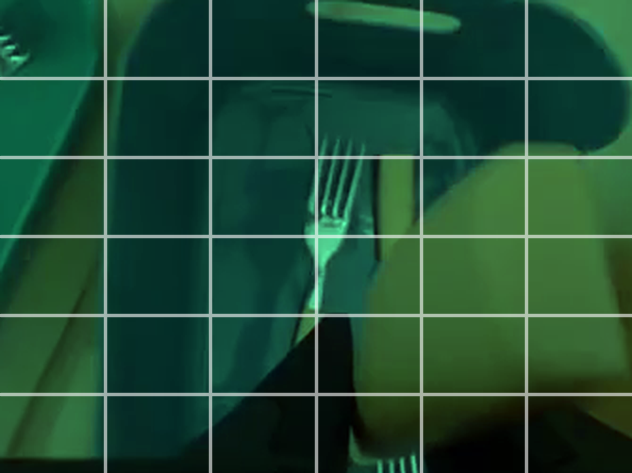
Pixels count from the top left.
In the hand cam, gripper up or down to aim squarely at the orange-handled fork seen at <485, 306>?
up
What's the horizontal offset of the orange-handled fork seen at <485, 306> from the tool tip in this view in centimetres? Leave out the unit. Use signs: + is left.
-0.5
